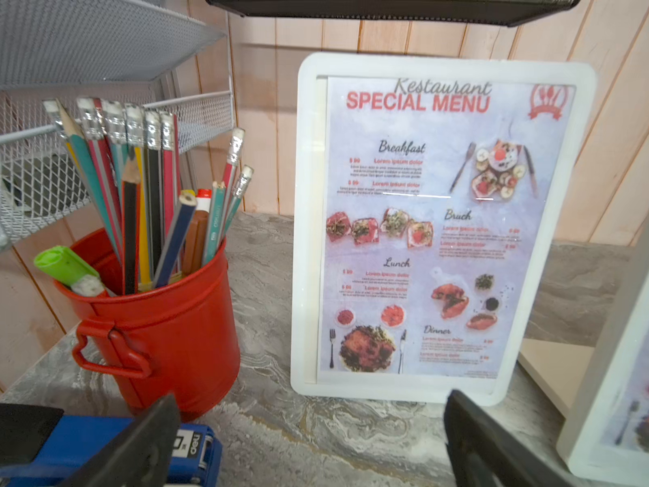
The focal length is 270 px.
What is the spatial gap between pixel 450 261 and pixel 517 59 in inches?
14.01

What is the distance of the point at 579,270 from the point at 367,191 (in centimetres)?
37.8

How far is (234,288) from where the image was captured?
1.009ft

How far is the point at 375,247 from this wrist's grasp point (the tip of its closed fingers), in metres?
0.107

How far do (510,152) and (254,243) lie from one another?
30.7cm

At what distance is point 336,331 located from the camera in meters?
0.196

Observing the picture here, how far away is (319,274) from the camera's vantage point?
0.608ft

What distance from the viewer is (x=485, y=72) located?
6.20 inches

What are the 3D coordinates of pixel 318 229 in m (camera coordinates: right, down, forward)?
(-0.005, -0.008, 0.178)

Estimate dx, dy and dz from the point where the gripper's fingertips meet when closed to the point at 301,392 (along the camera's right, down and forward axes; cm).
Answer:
(-1.4, 5.6, 11.5)

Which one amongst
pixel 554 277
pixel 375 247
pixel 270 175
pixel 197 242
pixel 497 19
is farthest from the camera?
pixel 270 175

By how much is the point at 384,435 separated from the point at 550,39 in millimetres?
480

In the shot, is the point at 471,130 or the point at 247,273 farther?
the point at 247,273

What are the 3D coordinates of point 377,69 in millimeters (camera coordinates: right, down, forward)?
(29, -91, 156)

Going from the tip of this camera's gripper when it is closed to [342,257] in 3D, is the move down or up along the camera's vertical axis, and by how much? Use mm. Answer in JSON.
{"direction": "up", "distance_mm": 43}

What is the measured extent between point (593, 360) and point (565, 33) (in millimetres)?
396

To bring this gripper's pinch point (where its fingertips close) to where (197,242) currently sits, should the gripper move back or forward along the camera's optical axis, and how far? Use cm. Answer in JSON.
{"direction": "forward", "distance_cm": 6.3}

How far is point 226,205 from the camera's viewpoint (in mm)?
158

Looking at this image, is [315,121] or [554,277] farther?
[554,277]

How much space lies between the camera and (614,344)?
0.536 ft

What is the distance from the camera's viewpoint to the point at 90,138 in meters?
0.138

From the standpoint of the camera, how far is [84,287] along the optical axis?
0.440 feet

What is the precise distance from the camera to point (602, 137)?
1.377 ft

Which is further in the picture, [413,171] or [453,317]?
[453,317]

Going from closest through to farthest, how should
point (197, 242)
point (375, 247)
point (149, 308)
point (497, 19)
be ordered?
point (149, 308) < point (197, 242) < point (375, 247) < point (497, 19)

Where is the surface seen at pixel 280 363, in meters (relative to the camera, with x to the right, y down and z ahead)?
(-0.039, 0.098, 0.234)

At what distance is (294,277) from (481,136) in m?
0.139
